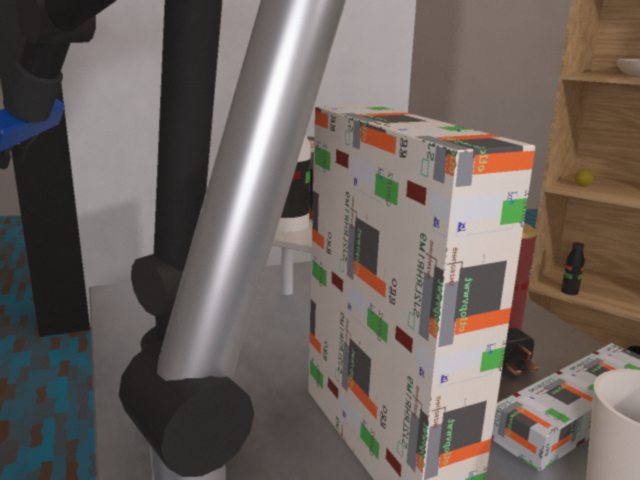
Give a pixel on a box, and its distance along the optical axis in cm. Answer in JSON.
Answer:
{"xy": [412, 286], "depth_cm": 38.2}

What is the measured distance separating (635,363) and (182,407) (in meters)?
0.473

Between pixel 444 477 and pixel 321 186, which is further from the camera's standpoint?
pixel 321 186

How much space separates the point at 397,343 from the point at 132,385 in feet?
0.583

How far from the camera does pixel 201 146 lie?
51.0 cm

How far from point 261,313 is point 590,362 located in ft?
1.215

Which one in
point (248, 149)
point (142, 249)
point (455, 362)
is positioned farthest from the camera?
point (142, 249)

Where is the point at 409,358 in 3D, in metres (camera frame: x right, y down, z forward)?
(0.060, 0.079, 0.396)

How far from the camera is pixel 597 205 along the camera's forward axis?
1.797m

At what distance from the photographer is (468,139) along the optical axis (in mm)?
359

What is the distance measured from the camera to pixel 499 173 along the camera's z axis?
342 mm

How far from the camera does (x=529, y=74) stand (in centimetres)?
327.2

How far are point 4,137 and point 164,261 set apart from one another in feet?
1.008

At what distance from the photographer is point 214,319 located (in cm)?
30.2

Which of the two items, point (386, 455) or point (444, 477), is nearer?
point (444, 477)

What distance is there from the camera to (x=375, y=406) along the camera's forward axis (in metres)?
0.450

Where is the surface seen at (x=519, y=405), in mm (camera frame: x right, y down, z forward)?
(171, 142, 509)

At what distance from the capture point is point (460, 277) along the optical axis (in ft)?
1.166
